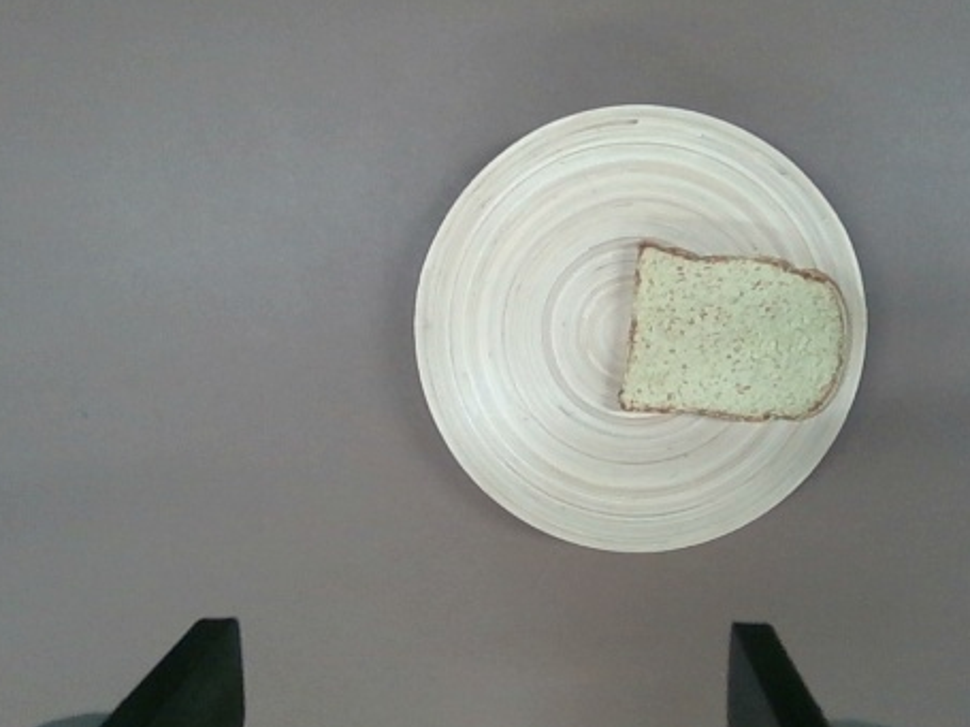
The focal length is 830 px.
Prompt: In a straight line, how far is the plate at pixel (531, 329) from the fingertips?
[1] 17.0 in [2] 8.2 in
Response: [1] 17.0 in

